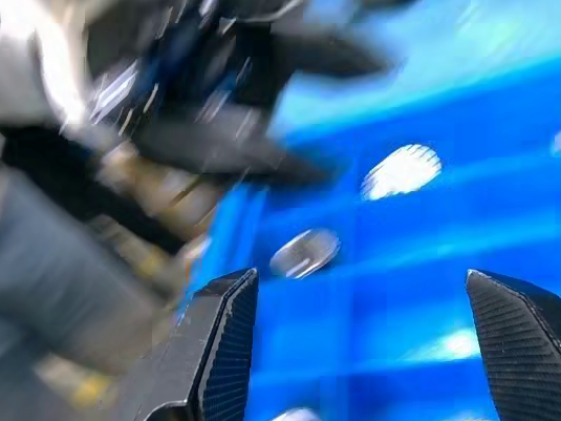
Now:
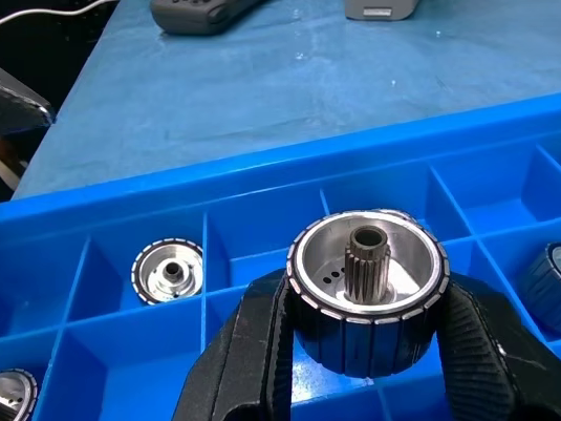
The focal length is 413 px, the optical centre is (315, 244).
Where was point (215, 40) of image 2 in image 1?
[392, 12]
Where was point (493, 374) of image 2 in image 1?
on the gripper
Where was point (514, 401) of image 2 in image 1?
on the gripper
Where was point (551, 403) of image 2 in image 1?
on the gripper
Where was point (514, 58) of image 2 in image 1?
out of view
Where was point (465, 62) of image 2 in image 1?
out of view
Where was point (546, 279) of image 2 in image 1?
out of view
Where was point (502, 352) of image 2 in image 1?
on the gripper
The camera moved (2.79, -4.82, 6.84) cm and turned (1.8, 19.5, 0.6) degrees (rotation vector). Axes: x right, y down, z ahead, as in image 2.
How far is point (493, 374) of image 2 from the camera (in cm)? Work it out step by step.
Same point in image 1: it moves with the camera, so can't triangulate
Estimated depth ≈ 6.4 cm
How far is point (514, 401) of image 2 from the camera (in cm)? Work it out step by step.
Same point in image 1: it moves with the camera, so can't triangulate
Estimated depth ≈ 5.9 cm
